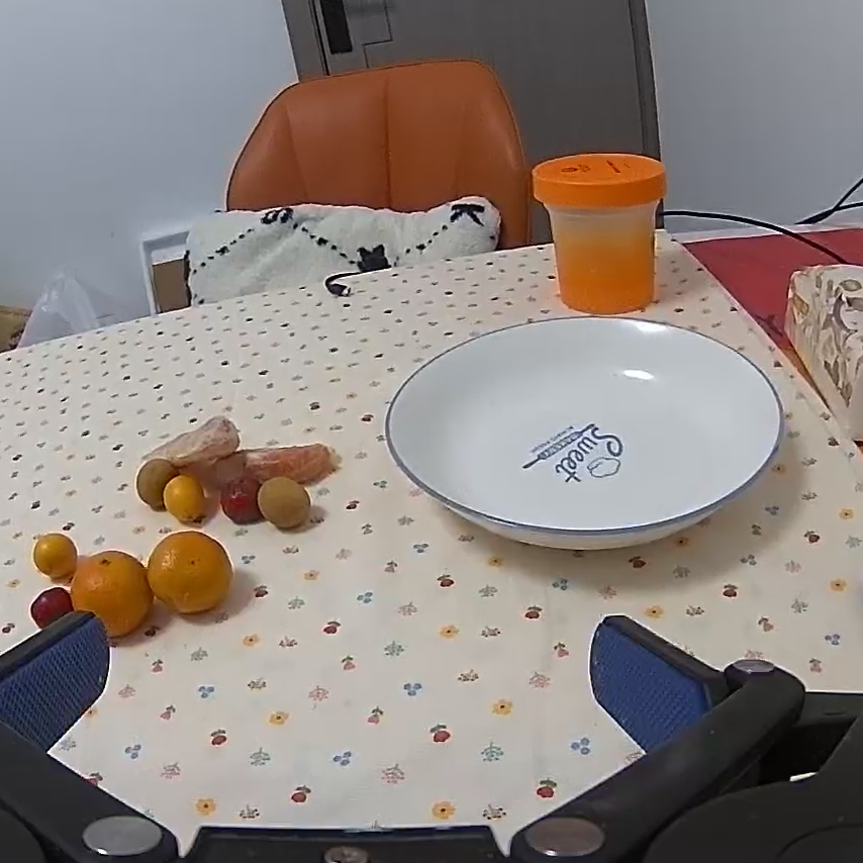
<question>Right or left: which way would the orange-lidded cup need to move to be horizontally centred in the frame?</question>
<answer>Left.</answer>
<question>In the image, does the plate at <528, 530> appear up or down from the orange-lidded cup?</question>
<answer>Down.</answer>
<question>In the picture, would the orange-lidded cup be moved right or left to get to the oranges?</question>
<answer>Left.</answer>
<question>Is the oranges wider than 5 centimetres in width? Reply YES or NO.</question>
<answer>NO.</answer>
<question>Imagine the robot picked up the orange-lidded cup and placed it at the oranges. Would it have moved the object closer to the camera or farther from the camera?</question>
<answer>Closer.</answer>
